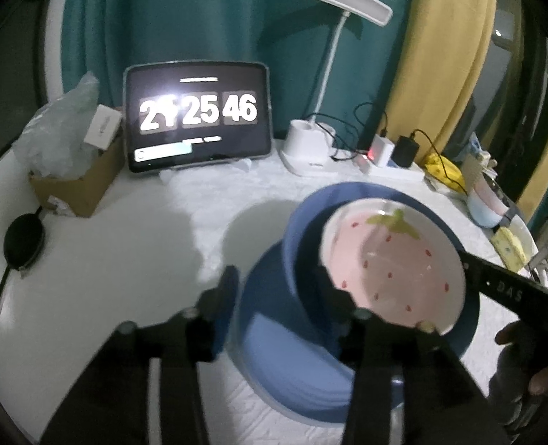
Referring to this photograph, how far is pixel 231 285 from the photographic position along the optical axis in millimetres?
104

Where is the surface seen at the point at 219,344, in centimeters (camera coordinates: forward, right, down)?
(8.0, -2.3, 5.1)

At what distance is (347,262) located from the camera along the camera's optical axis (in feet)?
0.575

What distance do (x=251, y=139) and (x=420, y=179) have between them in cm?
41.6

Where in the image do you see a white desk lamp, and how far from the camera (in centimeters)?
(307,151), 38.4 centimeters

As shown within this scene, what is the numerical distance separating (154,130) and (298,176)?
0.248m

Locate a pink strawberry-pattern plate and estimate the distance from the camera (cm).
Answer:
(393, 262), 17.5 cm

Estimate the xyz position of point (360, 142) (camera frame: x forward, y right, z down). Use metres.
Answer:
(0.471, 0.205, -0.188)

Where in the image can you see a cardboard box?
[79, 183]

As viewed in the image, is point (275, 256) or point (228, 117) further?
point (228, 117)

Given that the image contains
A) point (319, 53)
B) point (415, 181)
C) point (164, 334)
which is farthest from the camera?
point (415, 181)

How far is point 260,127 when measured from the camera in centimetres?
35.2

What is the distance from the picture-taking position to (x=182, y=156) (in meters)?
0.306

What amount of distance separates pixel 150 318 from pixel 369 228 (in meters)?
0.211

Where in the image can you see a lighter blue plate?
(285, 359)

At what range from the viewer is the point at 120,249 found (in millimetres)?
206

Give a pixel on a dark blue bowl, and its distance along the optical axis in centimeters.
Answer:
(304,244), 14.6 centimeters

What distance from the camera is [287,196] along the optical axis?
0.326 metres

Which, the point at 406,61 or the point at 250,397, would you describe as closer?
the point at 250,397

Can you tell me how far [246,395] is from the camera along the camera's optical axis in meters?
0.137

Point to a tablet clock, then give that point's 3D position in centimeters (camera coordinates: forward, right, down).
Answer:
[198,114], at (29.9, -11.7, -16.7)

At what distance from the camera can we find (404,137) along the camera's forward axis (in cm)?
40.1

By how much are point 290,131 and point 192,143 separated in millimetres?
174
